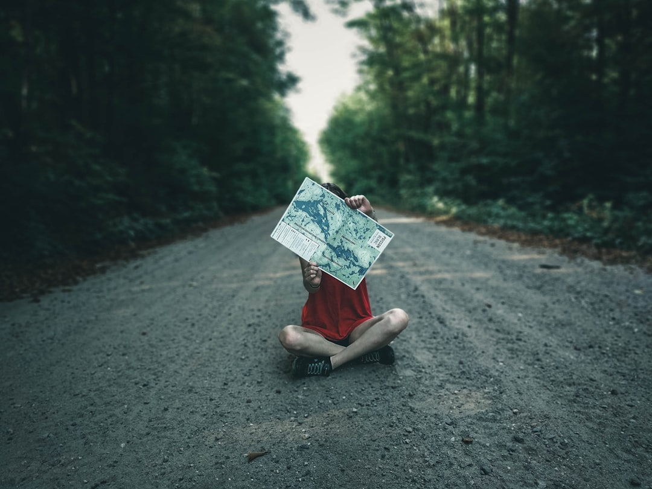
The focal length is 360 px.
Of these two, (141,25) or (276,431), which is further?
(141,25)

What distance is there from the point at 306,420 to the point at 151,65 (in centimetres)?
1723

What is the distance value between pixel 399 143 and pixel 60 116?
2264 centimetres

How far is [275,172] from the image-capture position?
1107 inches

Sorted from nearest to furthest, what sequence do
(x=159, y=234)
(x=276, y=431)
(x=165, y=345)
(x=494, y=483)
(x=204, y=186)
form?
1. (x=494, y=483)
2. (x=276, y=431)
3. (x=165, y=345)
4. (x=159, y=234)
5. (x=204, y=186)

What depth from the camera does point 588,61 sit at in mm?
12398

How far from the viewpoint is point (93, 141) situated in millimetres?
11211

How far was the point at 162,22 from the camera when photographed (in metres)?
14.3

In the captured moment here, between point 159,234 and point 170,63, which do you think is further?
point 170,63

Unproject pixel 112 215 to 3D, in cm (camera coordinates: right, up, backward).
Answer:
(-573, 79, -976)

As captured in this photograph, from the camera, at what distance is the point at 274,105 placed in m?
27.0

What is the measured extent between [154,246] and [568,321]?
906 cm

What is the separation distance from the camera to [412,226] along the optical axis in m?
12.7

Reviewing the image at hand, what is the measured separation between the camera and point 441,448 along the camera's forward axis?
85.2 inches

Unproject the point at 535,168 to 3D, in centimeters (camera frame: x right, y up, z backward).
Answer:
(782, 286, -1359)

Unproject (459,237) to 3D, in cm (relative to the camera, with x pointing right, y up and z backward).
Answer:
(358, 19, -978)

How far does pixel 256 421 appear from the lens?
248 cm

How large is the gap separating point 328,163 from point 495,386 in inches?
1869

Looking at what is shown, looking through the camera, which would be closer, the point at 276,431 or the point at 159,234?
the point at 276,431

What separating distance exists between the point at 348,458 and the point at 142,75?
687 inches

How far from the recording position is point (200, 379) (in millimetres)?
3061

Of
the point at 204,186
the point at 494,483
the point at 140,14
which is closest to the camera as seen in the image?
the point at 494,483

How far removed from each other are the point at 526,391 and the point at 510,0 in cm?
1928
